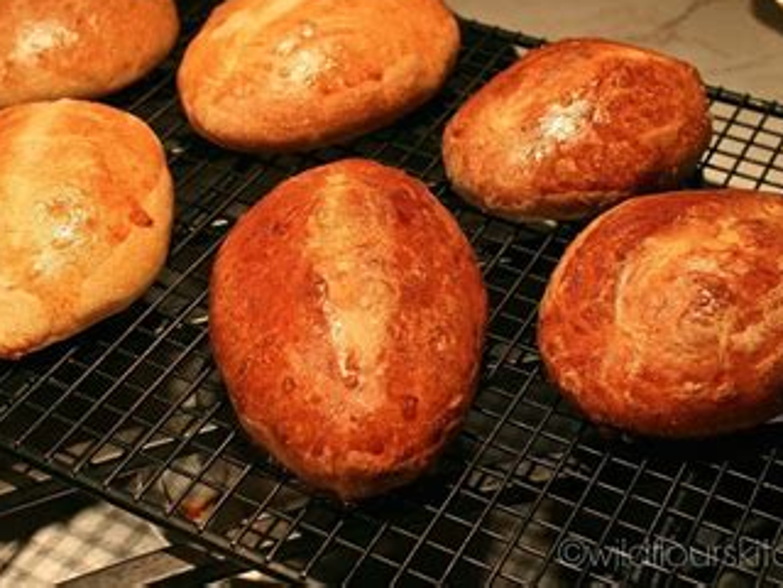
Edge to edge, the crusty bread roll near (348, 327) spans 8.4 cm.
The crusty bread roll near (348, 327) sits 56.6 cm from the camera.
